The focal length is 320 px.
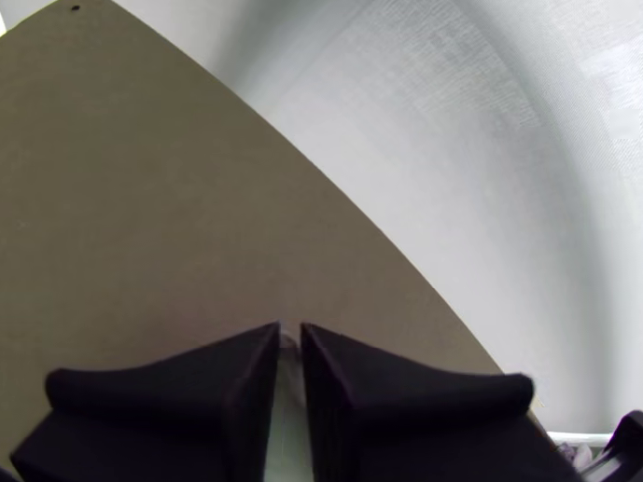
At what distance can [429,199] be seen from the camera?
291mm

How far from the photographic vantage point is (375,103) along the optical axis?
0.240m

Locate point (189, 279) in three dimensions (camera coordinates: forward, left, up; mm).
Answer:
(153, 66, -19)

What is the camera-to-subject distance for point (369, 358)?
67mm

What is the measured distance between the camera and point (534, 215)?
0.799 ft

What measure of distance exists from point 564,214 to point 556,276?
8.8cm

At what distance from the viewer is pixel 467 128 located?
8.62 inches

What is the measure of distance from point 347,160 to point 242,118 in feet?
0.430

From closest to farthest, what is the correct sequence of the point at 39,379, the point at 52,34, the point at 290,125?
the point at 39,379 < the point at 52,34 < the point at 290,125

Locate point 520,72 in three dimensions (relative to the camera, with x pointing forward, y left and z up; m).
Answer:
(0.163, -0.136, 0.112)

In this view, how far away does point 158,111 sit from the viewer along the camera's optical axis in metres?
0.160

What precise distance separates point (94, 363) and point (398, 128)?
263mm

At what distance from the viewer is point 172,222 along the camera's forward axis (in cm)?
15.4

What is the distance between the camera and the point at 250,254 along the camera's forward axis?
175mm

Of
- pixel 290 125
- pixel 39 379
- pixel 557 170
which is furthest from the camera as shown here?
pixel 290 125

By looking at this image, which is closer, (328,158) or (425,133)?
(425,133)

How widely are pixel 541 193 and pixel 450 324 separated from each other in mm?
140

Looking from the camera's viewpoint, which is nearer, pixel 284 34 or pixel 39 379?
pixel 39 379

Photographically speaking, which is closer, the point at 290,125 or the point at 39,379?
the point at 39,379

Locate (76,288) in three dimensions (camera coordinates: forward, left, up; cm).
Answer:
(11.8, 11.5, -2.2)

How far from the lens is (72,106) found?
0.129 metres

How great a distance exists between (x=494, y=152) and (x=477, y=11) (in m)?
0.111

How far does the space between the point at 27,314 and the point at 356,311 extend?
19.2 centimetres
